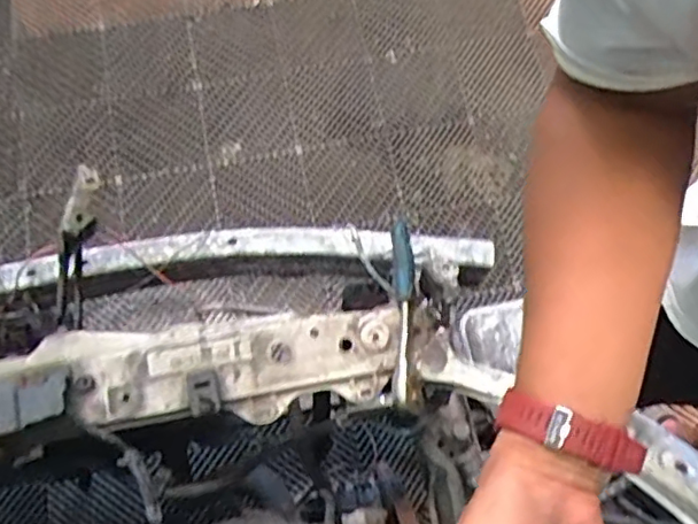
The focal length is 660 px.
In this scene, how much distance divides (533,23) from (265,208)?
31.60 inches

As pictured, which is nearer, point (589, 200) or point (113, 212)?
point (589, 200)

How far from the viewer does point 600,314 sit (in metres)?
0.36

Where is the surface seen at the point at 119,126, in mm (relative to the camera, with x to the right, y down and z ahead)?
(-505, -298, 1459)

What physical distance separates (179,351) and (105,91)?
0.97 meters

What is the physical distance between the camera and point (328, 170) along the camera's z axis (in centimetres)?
145.1

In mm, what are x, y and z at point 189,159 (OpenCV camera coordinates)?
(-349, -226, 1450)

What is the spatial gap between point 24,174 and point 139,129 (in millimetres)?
254

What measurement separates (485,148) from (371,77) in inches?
12.07

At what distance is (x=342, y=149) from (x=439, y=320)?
844 mm

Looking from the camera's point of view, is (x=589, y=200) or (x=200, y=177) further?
(x=200, y=177)

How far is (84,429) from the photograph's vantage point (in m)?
0.64

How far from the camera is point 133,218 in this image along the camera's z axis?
1.39 m

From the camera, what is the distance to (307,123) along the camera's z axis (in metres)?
1.48

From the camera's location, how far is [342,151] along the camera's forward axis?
1466 mm

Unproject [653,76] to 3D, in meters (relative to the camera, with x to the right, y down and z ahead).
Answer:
(0.152, -0.093, 0.326)

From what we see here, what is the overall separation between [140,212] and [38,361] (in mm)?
783

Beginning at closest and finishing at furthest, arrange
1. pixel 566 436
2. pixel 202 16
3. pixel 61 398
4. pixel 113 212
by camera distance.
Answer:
1. pixel 566 436
2. pixel 61 398
3. pixel 113 212
4. pixel 202 16

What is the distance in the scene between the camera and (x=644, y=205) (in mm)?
372

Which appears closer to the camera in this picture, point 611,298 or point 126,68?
point 611,298

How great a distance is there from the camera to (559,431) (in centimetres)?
34.6

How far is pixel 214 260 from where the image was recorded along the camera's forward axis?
2.969 ft

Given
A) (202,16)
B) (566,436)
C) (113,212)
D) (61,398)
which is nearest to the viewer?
(566,436)
